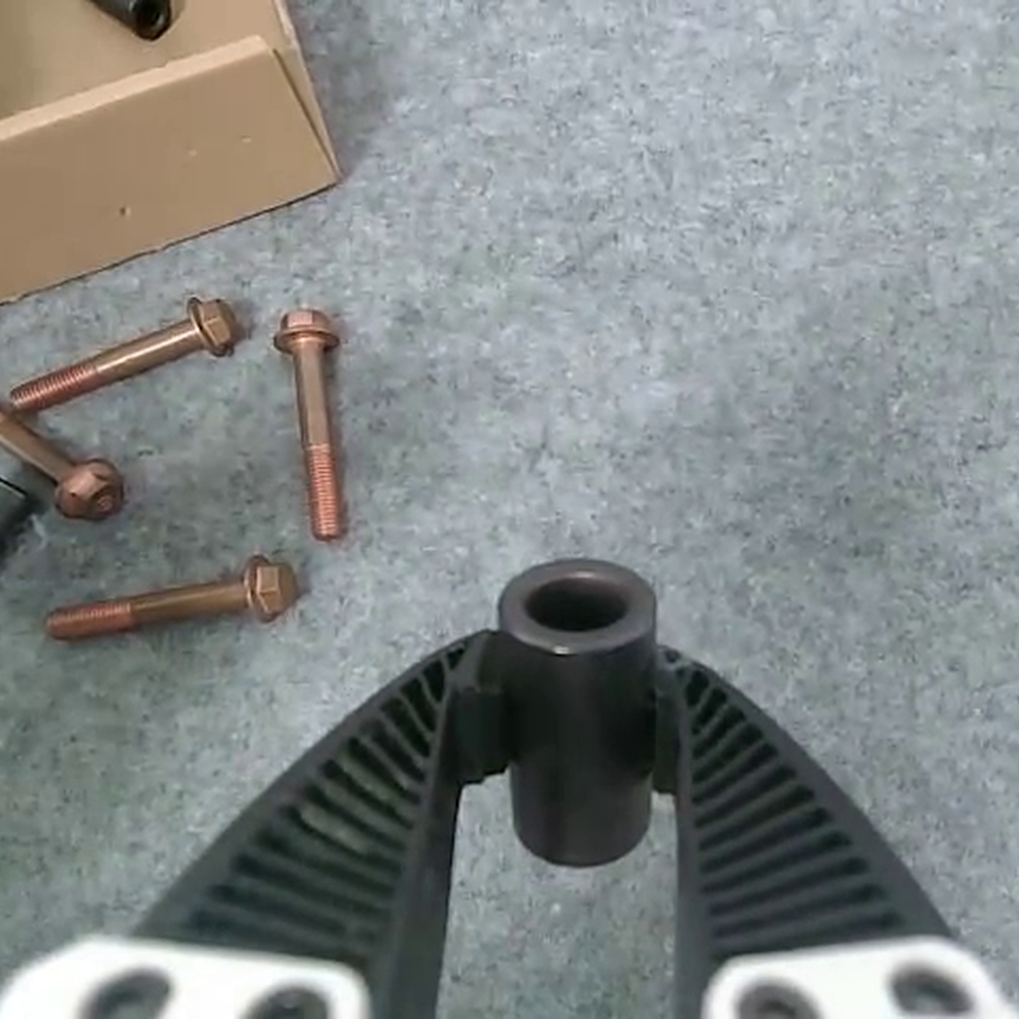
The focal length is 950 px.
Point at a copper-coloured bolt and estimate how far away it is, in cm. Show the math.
Location: (209, 330)
Opposite edges: (24, 382), (235, 318)
Size in the image = √((235 - 24)² + (382 - 318)²) = 220 px
Physical size ≈ 7.1 cm
Depth = focal length · physical size / size in the image = 950 · 7.1 / 220 = 30.7 cm
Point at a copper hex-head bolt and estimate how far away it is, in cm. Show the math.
Location: (306, 334)
Opposite edges: (306, 310), (311, 520)
Size in the image = √((311 - 306)² + (520 - 310)²) = 210 px
Physical size ≈ 6.8 cm
Depth = focal length · physical size / size in the image = 950 · 6.8 / 210 = 30.8 cm
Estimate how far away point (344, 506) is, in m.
0.306
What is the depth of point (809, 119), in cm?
34.6
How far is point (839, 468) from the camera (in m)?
0.310
